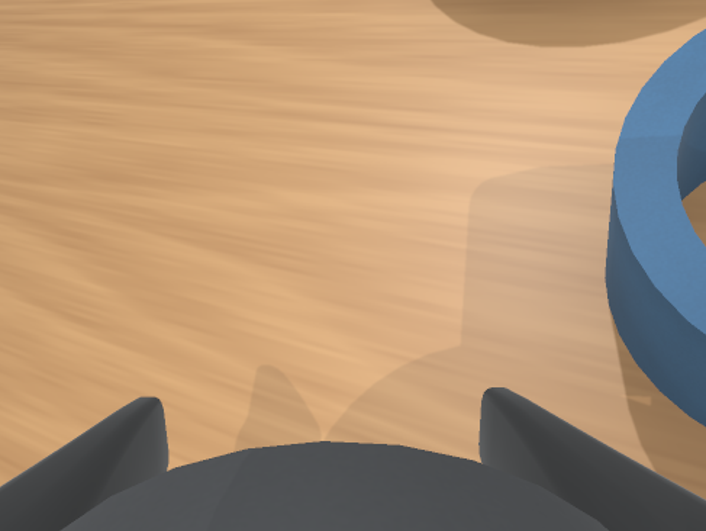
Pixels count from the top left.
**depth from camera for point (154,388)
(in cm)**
The camera is 21 centimeters from point (154,388).

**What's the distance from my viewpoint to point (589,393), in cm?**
I'd say 17 centimeters.

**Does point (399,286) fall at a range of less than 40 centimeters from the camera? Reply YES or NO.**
YES

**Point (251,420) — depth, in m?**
The camera is 0.19 meters from point (251,420).

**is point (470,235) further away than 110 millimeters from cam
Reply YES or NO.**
YES

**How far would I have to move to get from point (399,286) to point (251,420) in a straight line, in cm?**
It's about 6 centimeters.

